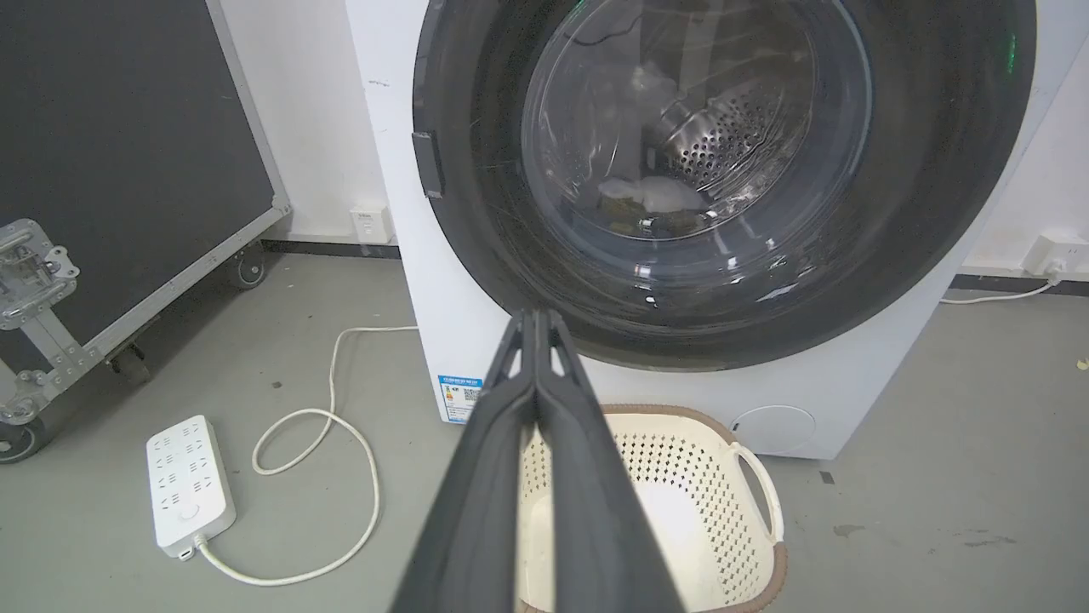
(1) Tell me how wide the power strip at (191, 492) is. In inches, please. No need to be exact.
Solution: 4 inches.
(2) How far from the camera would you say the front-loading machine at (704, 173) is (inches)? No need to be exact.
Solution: 17 inches.
